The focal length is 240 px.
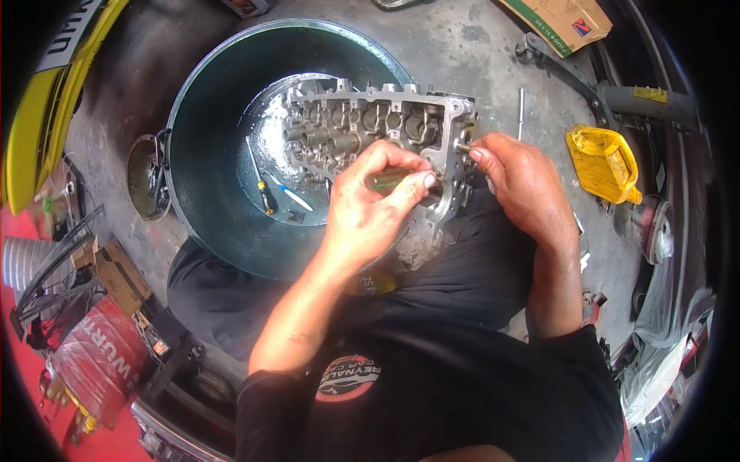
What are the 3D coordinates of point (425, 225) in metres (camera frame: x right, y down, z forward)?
(0.083, -0.016, 0.292)

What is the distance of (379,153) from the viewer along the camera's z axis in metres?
0.192

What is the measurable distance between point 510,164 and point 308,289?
0.234m

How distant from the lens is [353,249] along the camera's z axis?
8.25 inches

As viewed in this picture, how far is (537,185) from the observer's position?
0.542 feet

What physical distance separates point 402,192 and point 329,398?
211mm

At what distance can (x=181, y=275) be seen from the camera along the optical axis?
34.8 centimetres

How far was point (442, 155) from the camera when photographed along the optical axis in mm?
238

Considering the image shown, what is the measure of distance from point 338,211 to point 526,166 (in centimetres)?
17.7

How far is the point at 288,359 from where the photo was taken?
261mm

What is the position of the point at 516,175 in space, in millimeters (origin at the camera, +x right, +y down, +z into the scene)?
(142, -57, 175)

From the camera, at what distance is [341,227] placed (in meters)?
0.205

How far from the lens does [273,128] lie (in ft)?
1.932

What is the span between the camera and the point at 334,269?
0.716 ft

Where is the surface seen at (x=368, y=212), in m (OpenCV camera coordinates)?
(0.007, -0.022, 0.198)
